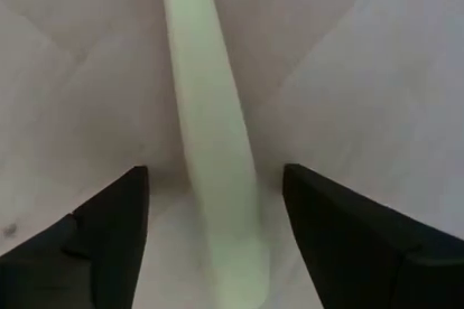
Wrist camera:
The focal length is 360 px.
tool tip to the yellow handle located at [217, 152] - 21 millimetres.
